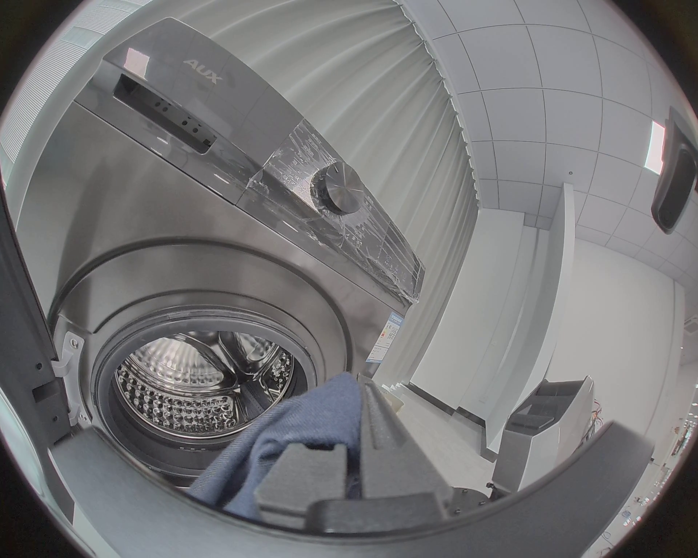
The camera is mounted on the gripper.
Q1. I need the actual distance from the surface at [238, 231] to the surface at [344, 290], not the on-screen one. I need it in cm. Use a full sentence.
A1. The 3D distance between the surface at [238, 231] and the surface at [344, 290] comes to 15.0 centimetres.

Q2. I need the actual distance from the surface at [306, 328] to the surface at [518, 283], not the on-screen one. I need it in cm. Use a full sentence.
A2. The 3D distance between the surface at [306, 328] and the surface at [518, 283] comes to 281.1 centimetres.

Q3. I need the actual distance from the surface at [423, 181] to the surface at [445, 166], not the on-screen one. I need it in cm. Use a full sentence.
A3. The 3D distance between the surface at [423, 181] and the surface at [445, 166] comes to 46.5 centimetres.

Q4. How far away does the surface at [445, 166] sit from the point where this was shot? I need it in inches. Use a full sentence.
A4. The range from the camera to the surface at [445, 166] is 56.3 inches.

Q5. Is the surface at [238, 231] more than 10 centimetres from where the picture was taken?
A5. Yes

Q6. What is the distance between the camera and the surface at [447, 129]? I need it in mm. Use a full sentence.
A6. The surface at [447, 129] appears at a camera distance of 1331 millimetres.

